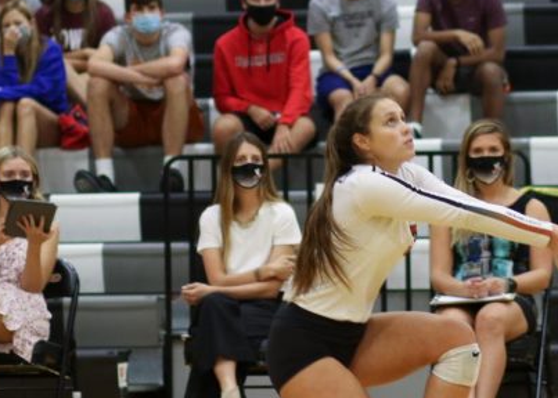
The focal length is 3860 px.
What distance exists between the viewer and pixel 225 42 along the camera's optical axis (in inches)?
713

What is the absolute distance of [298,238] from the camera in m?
14.9

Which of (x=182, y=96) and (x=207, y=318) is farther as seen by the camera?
(x=182, y=96)

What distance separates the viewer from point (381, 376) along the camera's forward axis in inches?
416

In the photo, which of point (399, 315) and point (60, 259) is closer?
point (399, 315)

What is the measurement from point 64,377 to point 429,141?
3.34 m

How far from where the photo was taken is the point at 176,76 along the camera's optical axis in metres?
18.0

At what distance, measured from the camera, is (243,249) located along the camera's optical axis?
48.8 ft

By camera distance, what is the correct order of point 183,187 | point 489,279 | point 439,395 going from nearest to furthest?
1. point 439,395
2. point 489,279
3. point 183,187

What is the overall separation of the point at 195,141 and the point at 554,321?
112 inches

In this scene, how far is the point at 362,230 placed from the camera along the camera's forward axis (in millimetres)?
10292

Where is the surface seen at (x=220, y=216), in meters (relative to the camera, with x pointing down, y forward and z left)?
(0.07, 14.91, 0.22)

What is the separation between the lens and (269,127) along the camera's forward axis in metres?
17.8

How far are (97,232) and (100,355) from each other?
1.65m

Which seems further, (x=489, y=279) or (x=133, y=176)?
(x=133, y=176)

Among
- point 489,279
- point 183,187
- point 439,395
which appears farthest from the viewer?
point 183,187

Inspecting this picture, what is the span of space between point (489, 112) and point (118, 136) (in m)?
1.83

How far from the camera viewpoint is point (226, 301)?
47.3 ft

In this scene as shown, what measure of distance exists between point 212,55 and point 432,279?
531cm

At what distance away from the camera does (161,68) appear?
18016mm

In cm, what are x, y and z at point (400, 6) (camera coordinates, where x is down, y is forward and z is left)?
(-101, 2013, -63)

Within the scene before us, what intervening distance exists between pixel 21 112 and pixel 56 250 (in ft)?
10.5

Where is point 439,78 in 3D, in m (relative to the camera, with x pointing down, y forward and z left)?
(-0.58, 18.41, -0.77)
